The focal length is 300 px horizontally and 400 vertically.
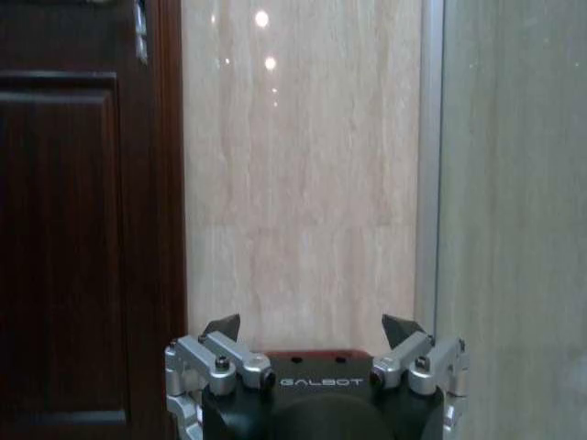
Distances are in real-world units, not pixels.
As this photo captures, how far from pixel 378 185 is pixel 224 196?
33.1 centimetres

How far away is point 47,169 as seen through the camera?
71.2cm

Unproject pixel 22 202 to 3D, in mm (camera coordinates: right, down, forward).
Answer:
(-666, -41, 714)

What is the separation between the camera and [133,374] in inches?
29.45

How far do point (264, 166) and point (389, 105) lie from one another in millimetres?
284

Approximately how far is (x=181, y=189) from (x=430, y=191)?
513 mm

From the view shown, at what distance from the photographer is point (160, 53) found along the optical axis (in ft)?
1.961

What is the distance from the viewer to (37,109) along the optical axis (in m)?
0.704

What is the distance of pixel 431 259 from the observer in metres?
0.617

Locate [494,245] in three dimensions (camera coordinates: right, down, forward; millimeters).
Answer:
(436, 34, 656)

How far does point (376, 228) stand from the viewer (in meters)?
0.646

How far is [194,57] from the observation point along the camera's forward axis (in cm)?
61.8

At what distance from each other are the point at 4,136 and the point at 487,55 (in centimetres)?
111.1

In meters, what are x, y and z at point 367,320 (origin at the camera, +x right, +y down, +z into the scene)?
(0.153, 0.157, 0.651)

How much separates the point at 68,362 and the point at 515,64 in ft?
3.828

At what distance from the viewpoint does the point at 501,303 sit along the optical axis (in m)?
0.661

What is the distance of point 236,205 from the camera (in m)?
0.635

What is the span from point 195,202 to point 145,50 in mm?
314
